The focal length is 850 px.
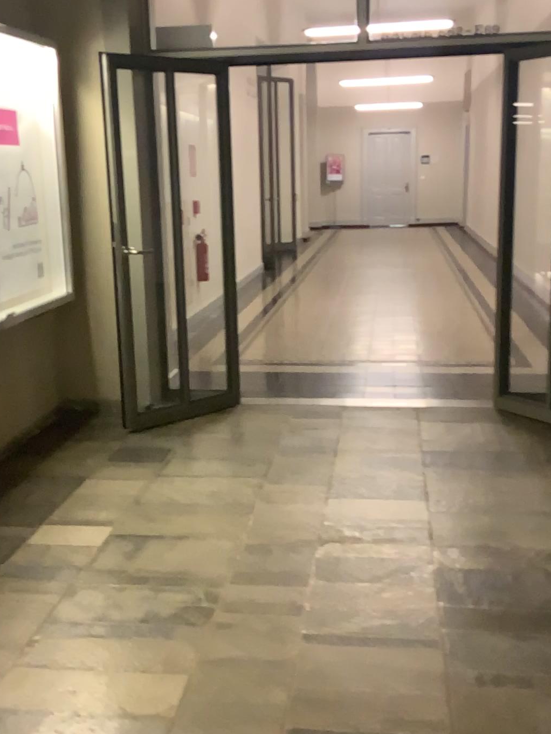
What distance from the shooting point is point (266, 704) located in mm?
2474

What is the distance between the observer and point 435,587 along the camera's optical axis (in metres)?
3.10

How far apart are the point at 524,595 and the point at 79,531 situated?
183 cm

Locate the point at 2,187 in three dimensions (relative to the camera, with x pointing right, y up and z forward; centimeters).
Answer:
(-135, 89, 416)

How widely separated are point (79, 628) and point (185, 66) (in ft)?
10.5

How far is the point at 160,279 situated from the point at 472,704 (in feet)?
10.4

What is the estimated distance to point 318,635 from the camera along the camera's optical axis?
282 cm

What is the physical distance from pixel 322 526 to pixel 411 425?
4.81ft

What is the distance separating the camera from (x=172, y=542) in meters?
3.52

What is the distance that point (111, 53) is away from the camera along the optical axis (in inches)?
178

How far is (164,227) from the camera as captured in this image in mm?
4959

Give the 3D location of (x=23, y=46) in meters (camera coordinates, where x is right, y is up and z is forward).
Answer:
(-1.27, 1.62, 4.18)

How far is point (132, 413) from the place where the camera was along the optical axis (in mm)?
4992

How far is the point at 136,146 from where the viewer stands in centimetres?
457

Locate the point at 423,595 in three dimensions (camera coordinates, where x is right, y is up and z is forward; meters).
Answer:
(0.52, -0.81, 3.05)

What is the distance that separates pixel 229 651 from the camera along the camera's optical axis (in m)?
2.75
